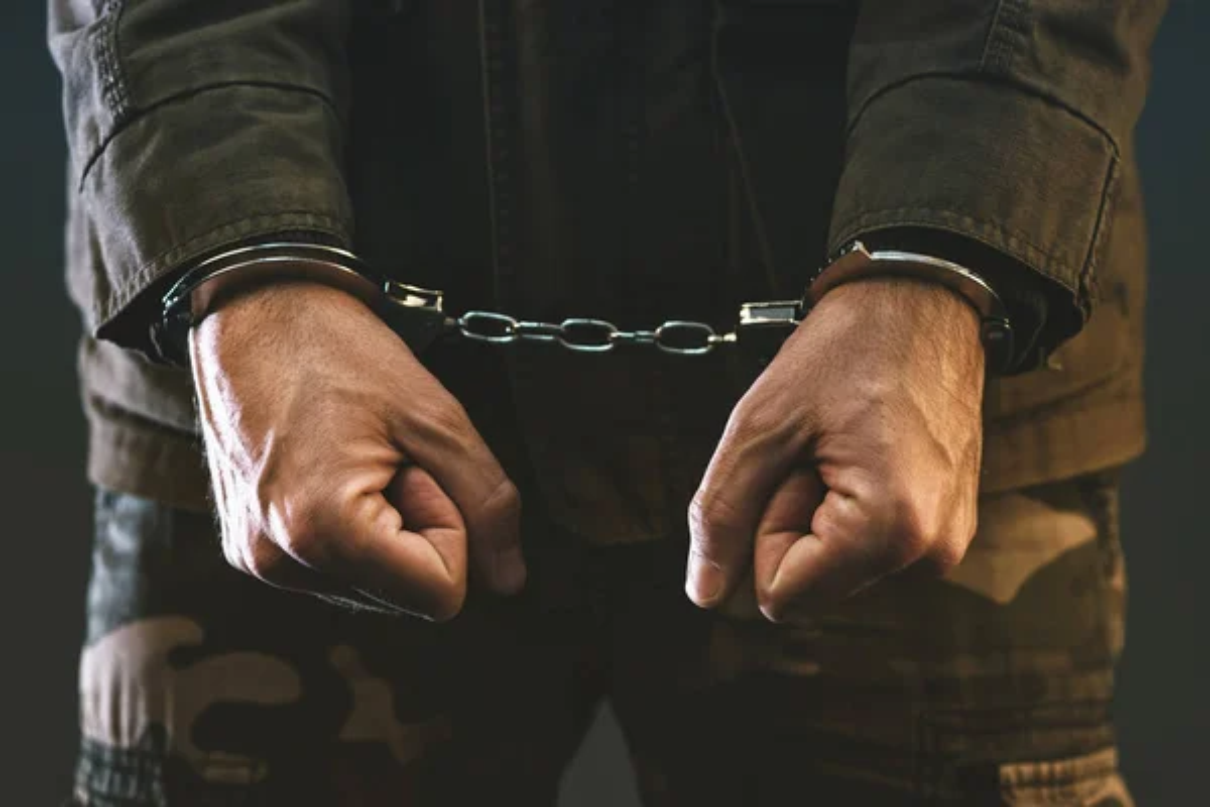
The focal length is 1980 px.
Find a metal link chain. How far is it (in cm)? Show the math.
Location: (591, 333)
Endpoints: (452, 321), (735, 339)
Size in pixels = sqrt((735 - 452)^2 + (339 - 321)^2) = 284 px
Physical size ≈ 12.0 cm
Distance from the camera = focal length * physical size / size in pixels = 1980 * 12.0 / 284 = 83.7 cm
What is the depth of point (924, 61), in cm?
80.2
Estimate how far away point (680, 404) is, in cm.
88.5
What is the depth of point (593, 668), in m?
0.938
